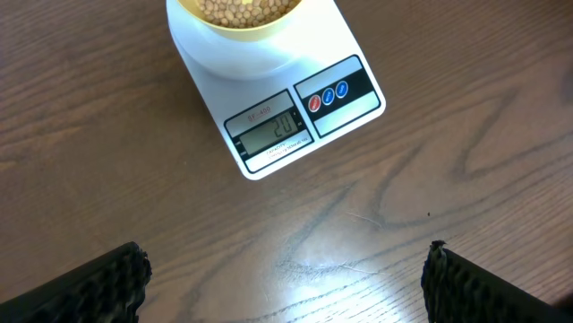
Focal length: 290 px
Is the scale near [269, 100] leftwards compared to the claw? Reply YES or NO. YES
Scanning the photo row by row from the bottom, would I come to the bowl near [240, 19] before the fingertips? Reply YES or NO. NO
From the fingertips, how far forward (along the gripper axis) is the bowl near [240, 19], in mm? 195 millimeters
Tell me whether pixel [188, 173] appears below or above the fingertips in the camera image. Above
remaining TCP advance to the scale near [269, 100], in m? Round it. 0.19 meters
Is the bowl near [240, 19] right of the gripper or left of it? Left
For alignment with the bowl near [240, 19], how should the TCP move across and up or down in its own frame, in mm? Left: 40 millimeters; up: 72 millimeters
